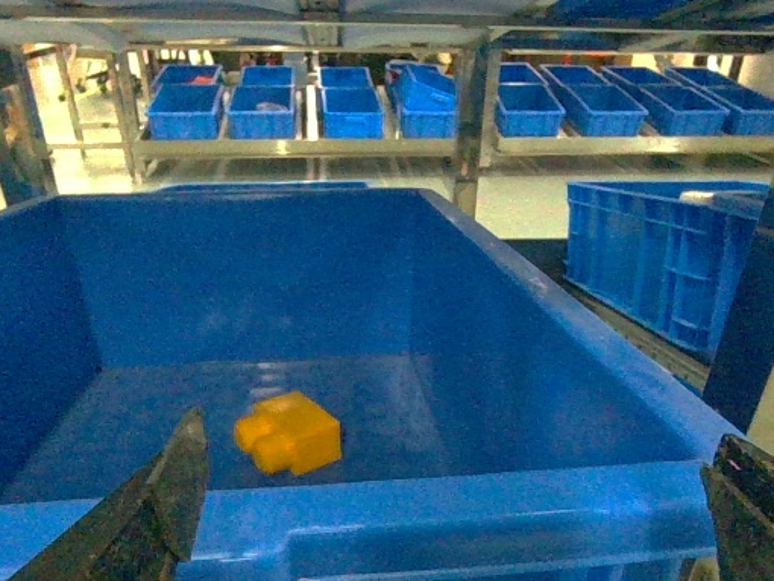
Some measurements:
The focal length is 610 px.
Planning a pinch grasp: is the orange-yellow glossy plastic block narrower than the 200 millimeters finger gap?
yes
